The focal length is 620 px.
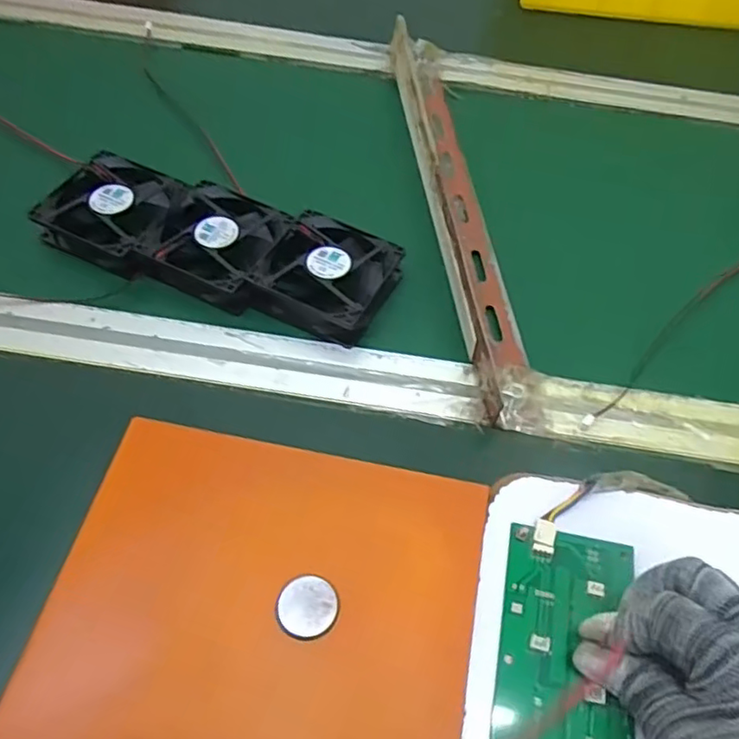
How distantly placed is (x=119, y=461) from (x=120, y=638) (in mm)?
88

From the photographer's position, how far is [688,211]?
0.529 m

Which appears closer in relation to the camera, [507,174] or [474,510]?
[474,510]

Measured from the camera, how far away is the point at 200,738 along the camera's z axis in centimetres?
29.8

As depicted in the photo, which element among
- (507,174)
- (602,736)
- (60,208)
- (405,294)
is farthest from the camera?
(405,294)

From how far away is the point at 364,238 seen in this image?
1.435 feet

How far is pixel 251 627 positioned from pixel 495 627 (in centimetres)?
12.9

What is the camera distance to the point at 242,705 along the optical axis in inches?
12.25

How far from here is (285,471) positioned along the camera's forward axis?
365 mm

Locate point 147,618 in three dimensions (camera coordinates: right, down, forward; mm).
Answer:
(-111, 125, 318)

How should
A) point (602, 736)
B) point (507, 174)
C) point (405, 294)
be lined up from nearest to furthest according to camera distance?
point (602, 736) < point (507, 174) < point (405, 294)

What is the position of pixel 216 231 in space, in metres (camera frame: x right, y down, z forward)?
(-0.103, -0.094, 0.429)

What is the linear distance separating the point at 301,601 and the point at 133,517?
101mm

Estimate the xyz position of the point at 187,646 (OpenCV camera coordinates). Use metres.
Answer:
(-0.092, 0.141, 0.321)

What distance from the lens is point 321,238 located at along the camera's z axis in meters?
0.430

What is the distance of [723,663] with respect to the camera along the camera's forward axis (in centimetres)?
23.3

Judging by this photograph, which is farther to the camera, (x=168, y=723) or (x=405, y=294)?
(x=405, y=294)

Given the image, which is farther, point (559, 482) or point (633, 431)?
point (633, 431)

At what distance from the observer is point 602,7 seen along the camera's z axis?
0.621m

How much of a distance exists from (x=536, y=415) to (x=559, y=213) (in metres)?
0.226

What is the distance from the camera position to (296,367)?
0.401 metres

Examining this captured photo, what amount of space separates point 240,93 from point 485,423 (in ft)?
1.447
